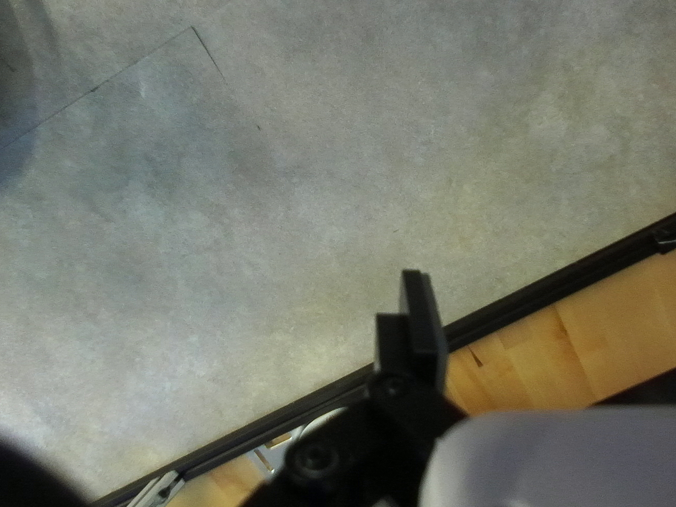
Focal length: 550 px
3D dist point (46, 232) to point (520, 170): 0.368 m.
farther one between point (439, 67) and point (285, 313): Point (285, 313).
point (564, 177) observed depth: 0.423 m.
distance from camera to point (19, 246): 0.424 m.
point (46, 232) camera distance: 0.422 m.
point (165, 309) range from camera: 0.451 m.
